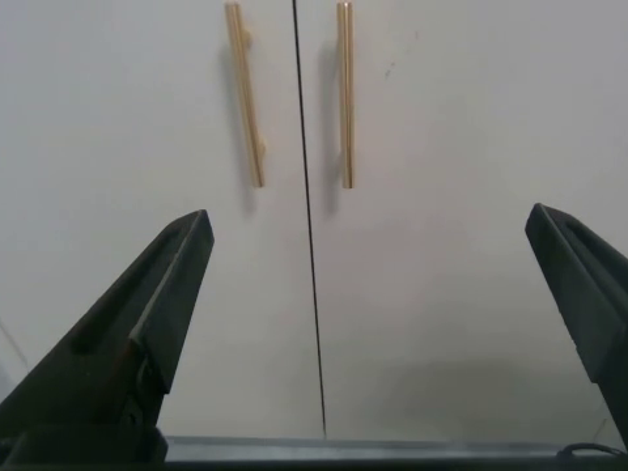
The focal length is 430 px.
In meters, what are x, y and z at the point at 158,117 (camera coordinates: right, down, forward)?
(-0.131, -0.100, 0.368)

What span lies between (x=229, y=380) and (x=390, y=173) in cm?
36.8

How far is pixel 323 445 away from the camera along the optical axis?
770 mm

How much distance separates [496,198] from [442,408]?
1.177ft

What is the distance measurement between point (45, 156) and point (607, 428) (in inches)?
32.34

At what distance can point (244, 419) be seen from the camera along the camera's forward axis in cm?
63.9

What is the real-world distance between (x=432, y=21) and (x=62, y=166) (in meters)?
0.343

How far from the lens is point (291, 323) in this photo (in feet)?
1.676

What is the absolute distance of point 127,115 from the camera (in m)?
0.369

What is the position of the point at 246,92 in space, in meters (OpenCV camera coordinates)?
(-0.052, -0.111, 0.336)

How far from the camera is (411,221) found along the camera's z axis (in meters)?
0.418

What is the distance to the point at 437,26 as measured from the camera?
1.031ft

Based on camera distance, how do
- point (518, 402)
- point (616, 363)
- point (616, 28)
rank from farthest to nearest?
point (518, 402)
point (616, 28)
point (616, 363)

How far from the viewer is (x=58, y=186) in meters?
0.413

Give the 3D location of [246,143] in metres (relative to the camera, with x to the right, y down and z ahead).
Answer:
(-0.056, -0.077, 0.361)

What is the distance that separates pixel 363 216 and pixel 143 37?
237mm

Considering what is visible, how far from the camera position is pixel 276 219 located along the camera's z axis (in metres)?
0.424

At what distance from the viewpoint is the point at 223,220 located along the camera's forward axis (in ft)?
1.404

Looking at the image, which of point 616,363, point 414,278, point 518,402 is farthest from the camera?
point 518,402

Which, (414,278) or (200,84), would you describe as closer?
(200,84)

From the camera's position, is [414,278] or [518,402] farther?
[518,402]

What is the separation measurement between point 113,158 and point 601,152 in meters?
0.439

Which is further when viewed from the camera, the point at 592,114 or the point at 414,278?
the point at 414,278
